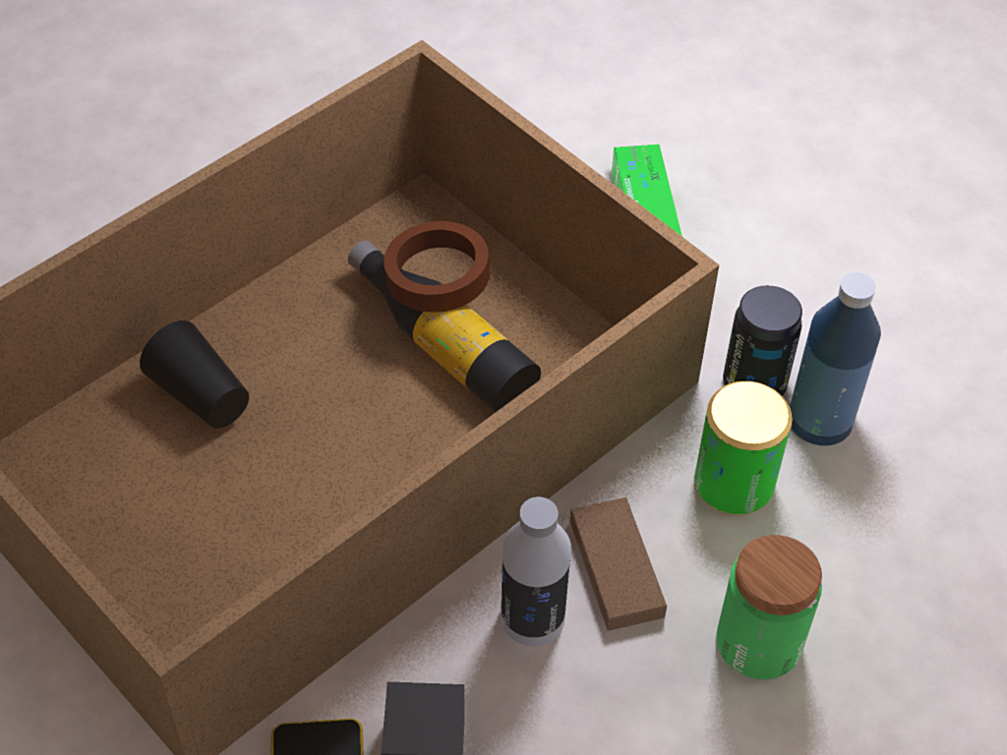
Q: distance between the box at <618, 563> and the point at <604, 620>?
Options: 0.05 m | 0.15 m | 0.03 m | 0.09 m
0.05 m

How far apart, point to point, are the can at <741, 447> and the bottle at <535, 575>?
Options: 0.39 m | 0.22 m
0.22 m

Report the point-to-point distance between the point at <274, 500> and the point at <537, 732>.
Options: 0.20 m | 0.89 m | 0.54 m | 0.33 m
0.33 m

Measure how far the point at <245, 583> and the point at <578, 391> are from each other.
Options: 0.16 m | 0.08 m | 0.34 m
0.34 m

i need the depth for the bottle at <535, 575>
Options: 0.51 m | 2.13 m | 1.32 m | 0.82 m
1.32 m

Measure the point at <153, 411> to the point at <27, 65>, straight line.
Options: 0.28 m | 0.15 m | 0.53 m
0.53 m

